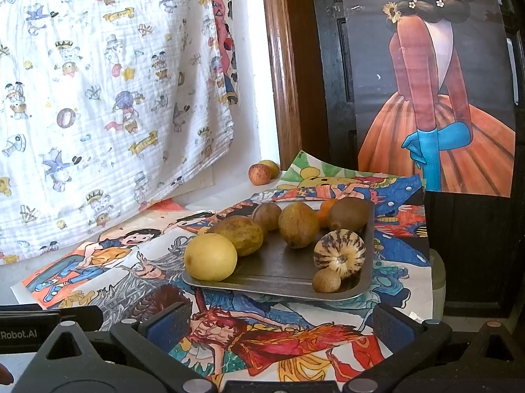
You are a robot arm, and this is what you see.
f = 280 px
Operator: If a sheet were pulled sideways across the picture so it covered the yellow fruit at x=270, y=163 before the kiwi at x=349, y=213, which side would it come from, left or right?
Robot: left
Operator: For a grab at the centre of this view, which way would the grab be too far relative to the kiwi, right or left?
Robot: left
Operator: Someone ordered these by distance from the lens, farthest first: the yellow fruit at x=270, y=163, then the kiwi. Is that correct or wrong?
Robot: correct
